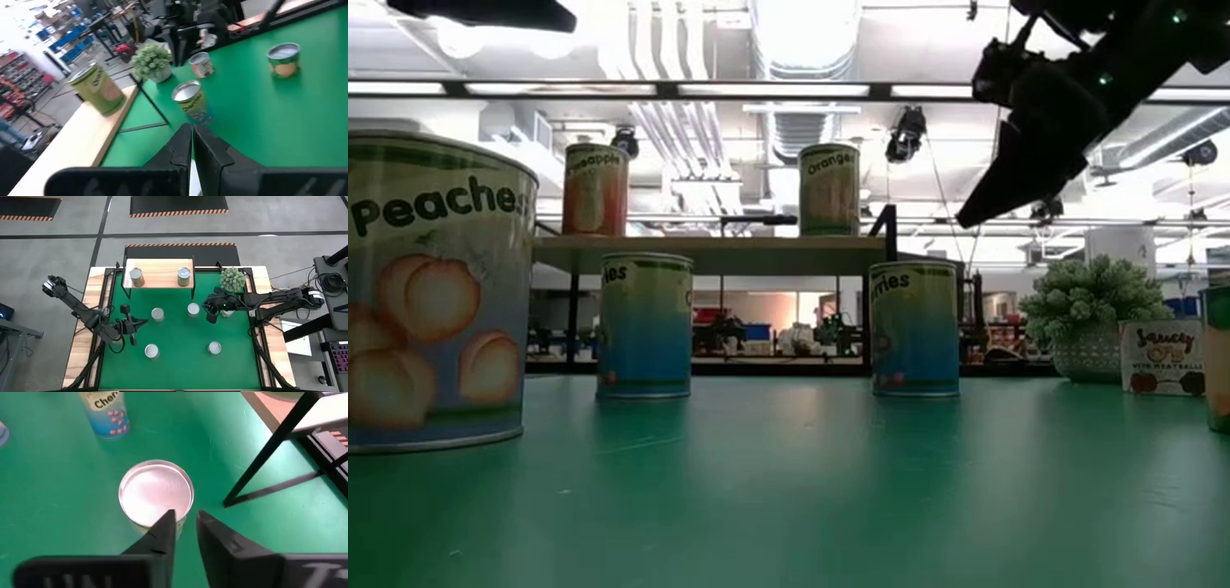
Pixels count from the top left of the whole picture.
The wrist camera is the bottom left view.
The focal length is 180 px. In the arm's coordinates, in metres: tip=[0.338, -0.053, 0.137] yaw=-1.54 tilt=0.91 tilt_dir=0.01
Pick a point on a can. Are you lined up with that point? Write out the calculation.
Can: pixel (156, 494)
Going straight down, the gripper lands at: (176, 562)
Error right in the image ≈ -0.023 m
Error up in the image ≈ 0.040 m
Image right, in the arm's axes = (cos(yaw), sin(yaw)) = (cos(-1.54), sin(-1.54)) = (0.031, -1.000)
Image up, in the arm's axes = (-sin(yaw), cos(yaw)) = (1.000, 0.031)
Move = error right × image right + error up × image up = -0.023 × (0.031, -1.000) + 0.040 × (1.000, 0.031) = (0.039, 0.024) m
Target = tip + move = (0.338, -0.053) + (0.039, 0.024) = (0.377, -0.029) m
Length of the move = √(0.039² + 0.024²) = 0.046 m
Lined up (within 0.02 m)? 0.046 ≥ 0.02, so no
